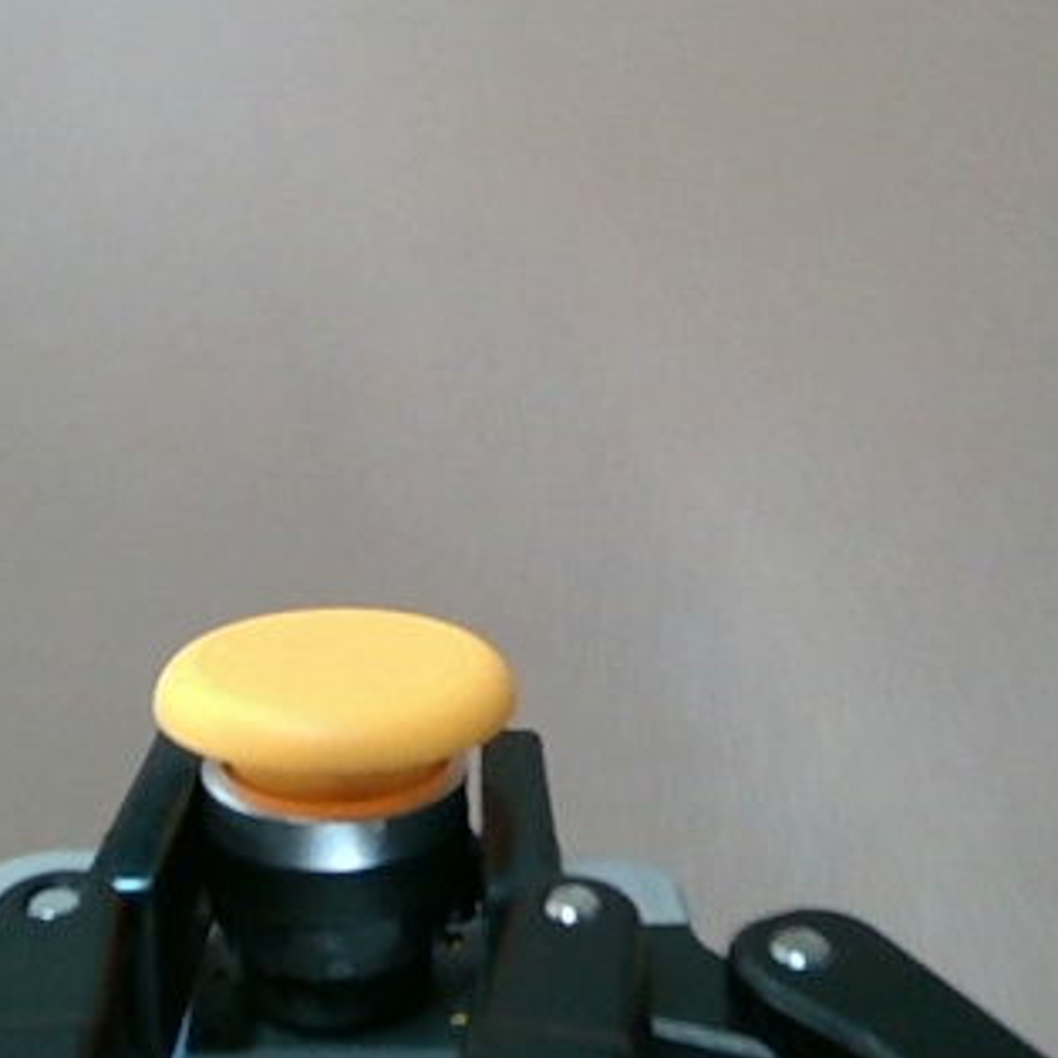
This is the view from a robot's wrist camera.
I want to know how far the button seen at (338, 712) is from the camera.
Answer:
About 12.9 cm.
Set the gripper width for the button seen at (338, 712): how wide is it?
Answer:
About 3.6 cm.
